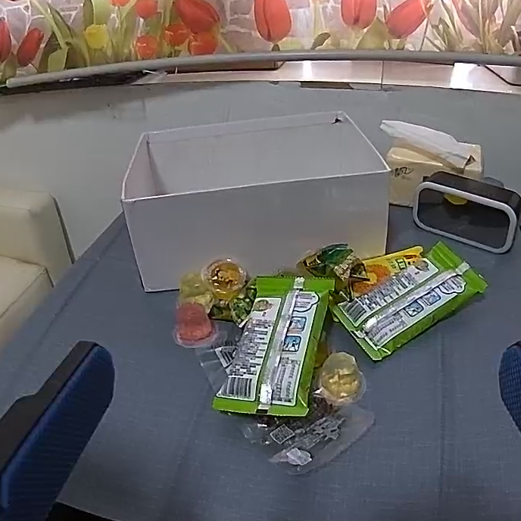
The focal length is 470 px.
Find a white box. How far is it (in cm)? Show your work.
Pixel: (257, 191)
Endpoints: (125, 216), (388, 174)
Apparent span = √((388 − 125)² + (216 − 174)²) = 266 px
True span ≈ 28.0 cm
Distance from the camera = focal length × true span ÷ apparent span = 470 × 28.0 ÷ 266 = 49.5 cm
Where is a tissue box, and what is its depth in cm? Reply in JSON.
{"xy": [409, 164], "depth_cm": 62.0}
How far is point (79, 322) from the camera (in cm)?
46.1
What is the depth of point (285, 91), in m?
0.800
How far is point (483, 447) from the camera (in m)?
0.322
